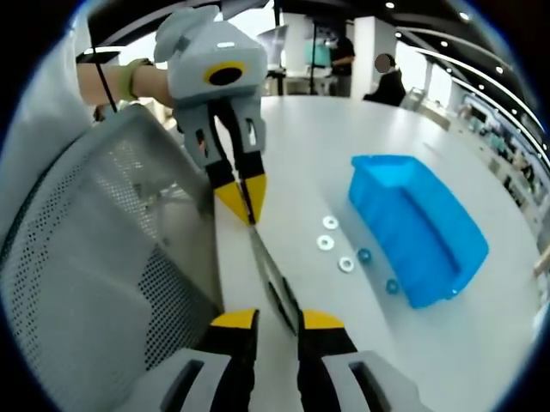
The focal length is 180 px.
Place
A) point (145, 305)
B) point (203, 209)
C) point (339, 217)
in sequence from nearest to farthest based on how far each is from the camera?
point (145, 305) → point (339, 217) → point (203, 209)

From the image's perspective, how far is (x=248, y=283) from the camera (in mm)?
151

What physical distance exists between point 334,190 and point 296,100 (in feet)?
1.717

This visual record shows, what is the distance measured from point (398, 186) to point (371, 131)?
0.244 m

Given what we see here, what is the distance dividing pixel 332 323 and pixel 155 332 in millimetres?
147

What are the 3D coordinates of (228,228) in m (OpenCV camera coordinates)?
(-0.052, 0.009, 0.190)

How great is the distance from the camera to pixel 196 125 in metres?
0.133

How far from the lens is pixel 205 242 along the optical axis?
196mm

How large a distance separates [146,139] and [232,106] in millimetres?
116

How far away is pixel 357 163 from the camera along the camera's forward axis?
174 millimetres

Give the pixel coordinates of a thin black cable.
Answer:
[101, 75]

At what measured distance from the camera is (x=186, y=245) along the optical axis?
7.28 inches

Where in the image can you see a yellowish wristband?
(129,81)

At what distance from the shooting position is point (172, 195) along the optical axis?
198 mm

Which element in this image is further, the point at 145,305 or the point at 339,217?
the point at 339,217

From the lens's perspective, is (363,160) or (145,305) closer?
(145,305)

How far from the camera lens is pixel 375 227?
17.3 centimetres

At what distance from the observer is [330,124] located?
1.290 ft

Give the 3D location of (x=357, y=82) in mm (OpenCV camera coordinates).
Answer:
(1698, -2886, 2748)
